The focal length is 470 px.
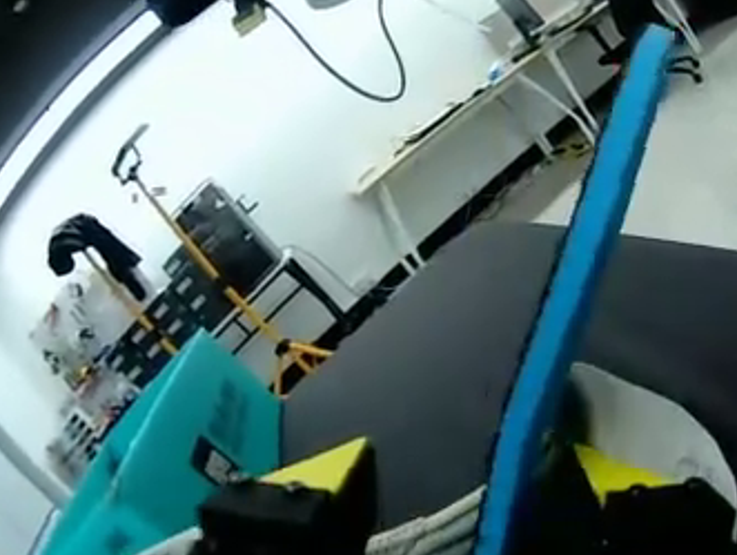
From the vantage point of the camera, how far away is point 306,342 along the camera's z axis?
3330 mm

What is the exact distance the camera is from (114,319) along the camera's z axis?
2.941m

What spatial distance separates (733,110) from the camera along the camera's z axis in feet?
5.770

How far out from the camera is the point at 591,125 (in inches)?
107.12

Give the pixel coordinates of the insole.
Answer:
(551, 359)

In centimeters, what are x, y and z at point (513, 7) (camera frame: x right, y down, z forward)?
(83.9, -172.1, 251.9)

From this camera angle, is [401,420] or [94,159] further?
[94,159]

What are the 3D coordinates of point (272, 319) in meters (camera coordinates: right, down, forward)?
(-0.678, 0.291, 3.247)

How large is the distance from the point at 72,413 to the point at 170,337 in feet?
4.187

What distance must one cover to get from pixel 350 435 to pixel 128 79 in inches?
126.88

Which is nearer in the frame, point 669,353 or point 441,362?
point 669,353

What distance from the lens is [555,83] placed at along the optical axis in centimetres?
288.4

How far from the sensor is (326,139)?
9.821ft

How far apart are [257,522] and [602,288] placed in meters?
0.322

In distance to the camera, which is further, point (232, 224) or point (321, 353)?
point (232, 224)

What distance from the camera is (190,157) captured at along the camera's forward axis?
2887mm

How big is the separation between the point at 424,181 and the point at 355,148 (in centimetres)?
54.7

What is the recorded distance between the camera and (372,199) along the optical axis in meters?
3.125
